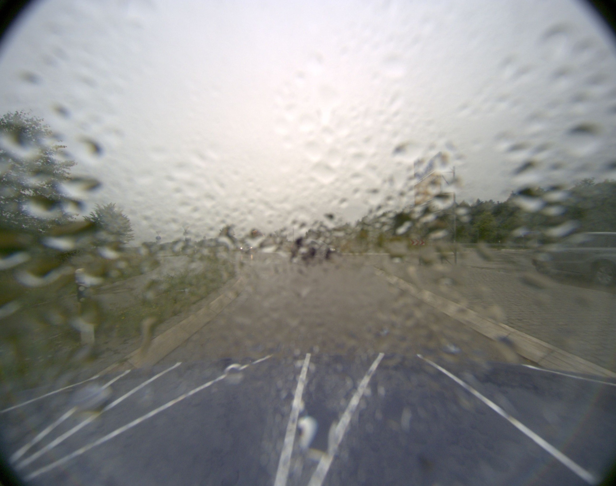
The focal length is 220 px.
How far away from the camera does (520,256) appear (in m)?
29.9

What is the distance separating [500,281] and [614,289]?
2861mm

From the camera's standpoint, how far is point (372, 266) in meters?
10.6

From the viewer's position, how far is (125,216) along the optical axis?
83.9 ft

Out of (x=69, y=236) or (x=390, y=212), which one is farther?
(x=390, y=212)

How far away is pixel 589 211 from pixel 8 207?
6874 cm

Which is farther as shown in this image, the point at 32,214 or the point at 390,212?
the point at 390,212

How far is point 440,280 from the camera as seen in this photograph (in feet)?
23.6

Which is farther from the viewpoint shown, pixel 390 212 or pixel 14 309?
pixel 390 212

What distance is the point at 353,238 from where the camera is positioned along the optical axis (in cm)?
2517

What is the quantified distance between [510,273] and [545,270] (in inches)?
41.7

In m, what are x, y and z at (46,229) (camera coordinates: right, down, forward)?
(-10.54, -0.62, 8.69)

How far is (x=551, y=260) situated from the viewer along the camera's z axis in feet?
26.9

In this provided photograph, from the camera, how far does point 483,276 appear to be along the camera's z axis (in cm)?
747

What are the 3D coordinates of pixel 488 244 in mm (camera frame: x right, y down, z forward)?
(34614, -119, 41636)

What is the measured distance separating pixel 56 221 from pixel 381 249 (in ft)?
68.2

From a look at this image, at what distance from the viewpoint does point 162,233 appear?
97.4ft

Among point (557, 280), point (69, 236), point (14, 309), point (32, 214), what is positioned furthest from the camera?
point (69, 236)

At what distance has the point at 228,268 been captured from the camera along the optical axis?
10.8 meters

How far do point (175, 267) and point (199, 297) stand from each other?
828cm

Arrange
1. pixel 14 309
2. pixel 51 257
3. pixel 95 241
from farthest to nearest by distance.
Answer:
pixel 95 241, pixel 51 257, pixel 14 309

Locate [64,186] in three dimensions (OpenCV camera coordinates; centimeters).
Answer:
(-962, -230, 852)

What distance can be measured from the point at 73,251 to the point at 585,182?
70025mm
